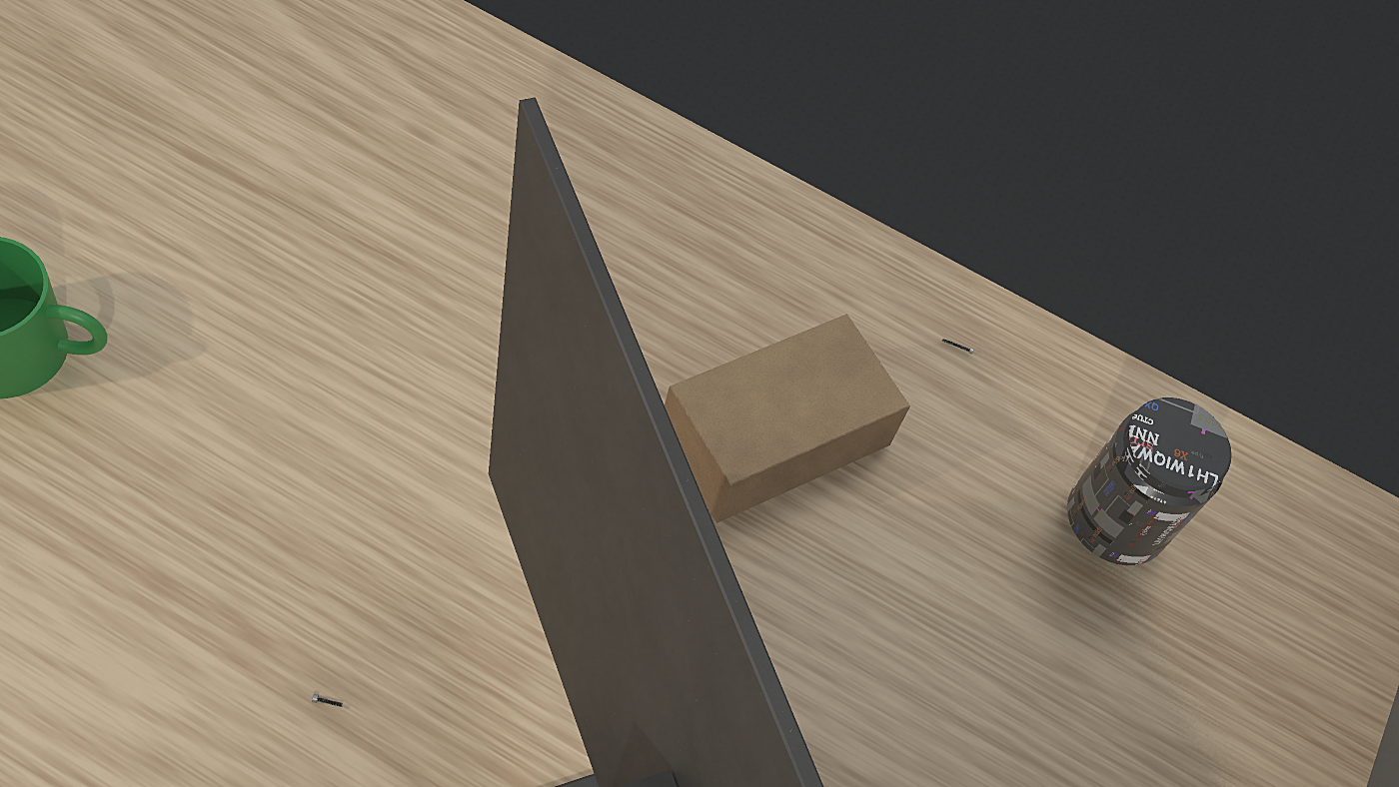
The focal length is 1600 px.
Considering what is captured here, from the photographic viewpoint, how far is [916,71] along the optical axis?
8.425 feet

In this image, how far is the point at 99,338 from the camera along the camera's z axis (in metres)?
1.12

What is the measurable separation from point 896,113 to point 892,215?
203 mm

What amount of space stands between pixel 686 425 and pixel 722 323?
0.14 meters

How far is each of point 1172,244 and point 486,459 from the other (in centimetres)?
158.8

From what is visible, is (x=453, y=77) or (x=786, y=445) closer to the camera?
(x=786, y=445)

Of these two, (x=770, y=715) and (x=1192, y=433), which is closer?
(x=770, y=715)

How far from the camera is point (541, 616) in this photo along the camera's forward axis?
1.02m

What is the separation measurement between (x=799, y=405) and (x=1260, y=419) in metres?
1.37

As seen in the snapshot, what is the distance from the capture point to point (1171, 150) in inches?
100.94

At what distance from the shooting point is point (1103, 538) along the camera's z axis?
1183 millimetres

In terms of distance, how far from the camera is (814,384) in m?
1.18

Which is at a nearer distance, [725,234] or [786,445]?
[786,445]

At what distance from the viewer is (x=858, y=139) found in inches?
97.47

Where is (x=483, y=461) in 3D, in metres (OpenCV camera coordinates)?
(-0.158, 0.050, 1.172)

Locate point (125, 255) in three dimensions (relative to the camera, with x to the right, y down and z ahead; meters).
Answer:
(-0.436, -0.105, 1.216)

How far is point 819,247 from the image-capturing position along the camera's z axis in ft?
4.33
